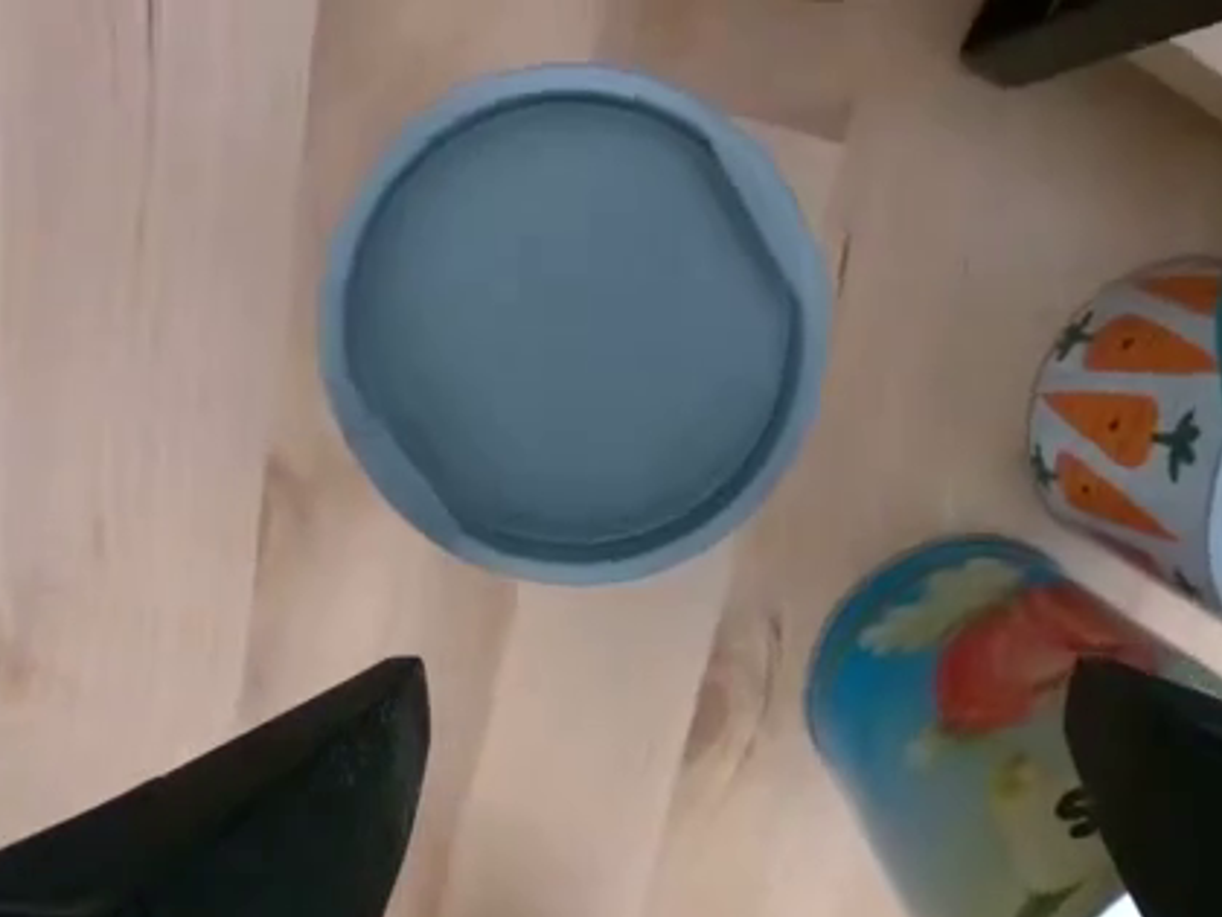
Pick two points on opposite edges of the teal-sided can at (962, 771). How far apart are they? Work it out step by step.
Real size ~ 6.1 cm
Opposite edges: (889, 874), (1090, 595)
Apparent size = sqrt((1090 - 889)**2 + (874 - 595)**2) = 344 px
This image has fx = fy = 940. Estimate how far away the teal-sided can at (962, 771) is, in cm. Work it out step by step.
Distance = focal length * real size / apparent size = 940 * 6.1 / 344 = 16.7 cm
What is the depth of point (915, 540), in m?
0.198
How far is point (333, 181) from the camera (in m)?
0.163
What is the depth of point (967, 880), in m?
0.139
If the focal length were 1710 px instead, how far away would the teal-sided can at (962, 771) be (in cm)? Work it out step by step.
Distance = focal length * real size / apparent size = 1710 * 6.1 / 344 = 30.3 cm
